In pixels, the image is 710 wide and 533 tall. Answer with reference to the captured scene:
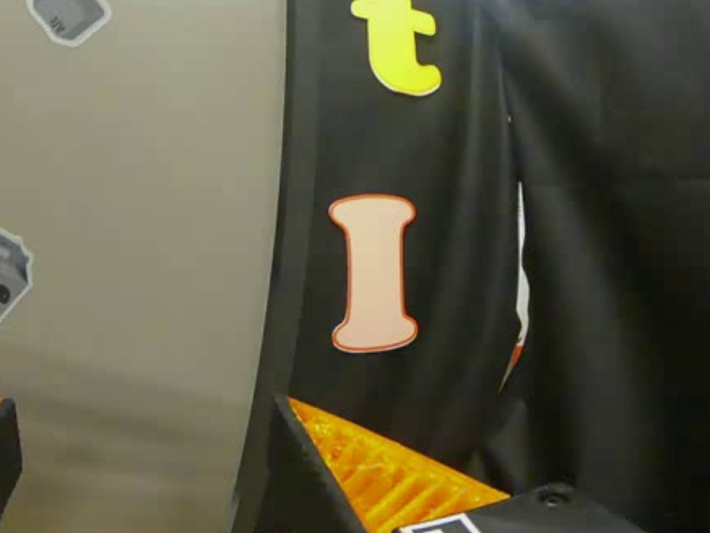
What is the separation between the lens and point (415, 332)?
996 mm

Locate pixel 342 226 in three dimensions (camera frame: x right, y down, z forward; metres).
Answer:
(-0.023, -0.078, 0.910)

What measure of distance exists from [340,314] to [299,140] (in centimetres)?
66.9

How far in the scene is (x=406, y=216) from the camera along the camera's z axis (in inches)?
38.68

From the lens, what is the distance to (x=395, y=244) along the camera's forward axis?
969 millimetres

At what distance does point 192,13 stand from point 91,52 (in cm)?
5.9

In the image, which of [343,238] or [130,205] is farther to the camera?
[343,238]

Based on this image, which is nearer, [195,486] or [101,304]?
[101,304]

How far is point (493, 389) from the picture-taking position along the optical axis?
1098 mm

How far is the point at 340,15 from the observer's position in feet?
3.06

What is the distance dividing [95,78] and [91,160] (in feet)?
0.14

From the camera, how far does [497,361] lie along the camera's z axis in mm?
1095

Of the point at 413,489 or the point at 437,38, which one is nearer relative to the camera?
the point at 413,489

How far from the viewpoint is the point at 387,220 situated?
960mm

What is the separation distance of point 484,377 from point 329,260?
0.48m

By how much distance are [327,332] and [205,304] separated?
0.66 meters

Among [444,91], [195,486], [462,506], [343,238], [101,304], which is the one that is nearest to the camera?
[462,506]

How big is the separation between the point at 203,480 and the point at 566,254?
855 mm

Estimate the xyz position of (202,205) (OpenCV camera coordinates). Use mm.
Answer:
(-73, -33, 237)

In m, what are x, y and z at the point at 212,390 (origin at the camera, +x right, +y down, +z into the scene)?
(-0.070, 0.075, 0.257)

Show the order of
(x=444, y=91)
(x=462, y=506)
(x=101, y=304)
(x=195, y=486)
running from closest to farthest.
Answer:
(x=462, y=506) < (x=101, y=304) < (x=195, y=486) < (x=444, y=91)

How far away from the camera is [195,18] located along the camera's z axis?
221mm

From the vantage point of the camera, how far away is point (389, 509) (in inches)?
3.99
